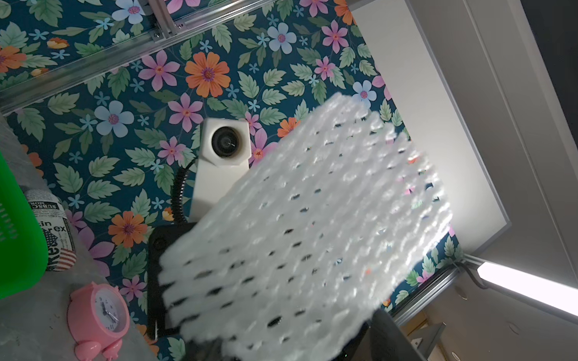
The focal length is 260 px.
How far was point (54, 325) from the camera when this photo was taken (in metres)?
0.459

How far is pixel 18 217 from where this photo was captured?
0.373 m

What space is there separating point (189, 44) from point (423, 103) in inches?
30.41

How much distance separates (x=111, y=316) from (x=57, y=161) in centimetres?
39.3

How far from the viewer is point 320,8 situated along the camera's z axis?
0.776 metres

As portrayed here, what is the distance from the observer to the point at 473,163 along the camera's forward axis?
36.62 inches

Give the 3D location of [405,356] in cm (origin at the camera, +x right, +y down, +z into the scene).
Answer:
(3.0, 4.2, 6.4)

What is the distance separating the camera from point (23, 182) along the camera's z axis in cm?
55.3

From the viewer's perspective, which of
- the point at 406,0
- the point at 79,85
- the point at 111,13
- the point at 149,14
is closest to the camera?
the point at 111,13

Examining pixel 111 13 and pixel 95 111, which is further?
pixel 95 111

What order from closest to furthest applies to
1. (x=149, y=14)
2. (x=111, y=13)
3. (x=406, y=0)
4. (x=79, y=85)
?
1. (x=111, y=13)
2. (x=149, y=14)
3. (x=79, y=85)
4. (x=406, y=0)

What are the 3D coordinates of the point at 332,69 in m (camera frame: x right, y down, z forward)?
(0.137, -0.322, 0.785)

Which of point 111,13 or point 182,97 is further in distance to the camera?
point 182,97

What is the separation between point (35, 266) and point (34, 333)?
14.3cm

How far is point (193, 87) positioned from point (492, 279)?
1.007 m

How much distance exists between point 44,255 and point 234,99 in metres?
0.506

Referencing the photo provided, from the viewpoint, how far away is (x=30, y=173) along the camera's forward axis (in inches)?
22.82

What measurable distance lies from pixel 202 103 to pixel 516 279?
985mm

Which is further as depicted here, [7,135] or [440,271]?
[440,271]

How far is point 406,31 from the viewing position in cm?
87.7

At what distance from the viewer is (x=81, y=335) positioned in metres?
0.483

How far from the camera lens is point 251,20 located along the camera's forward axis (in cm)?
73.9

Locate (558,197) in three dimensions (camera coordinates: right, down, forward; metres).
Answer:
(1.725, 0.102, 1.534)
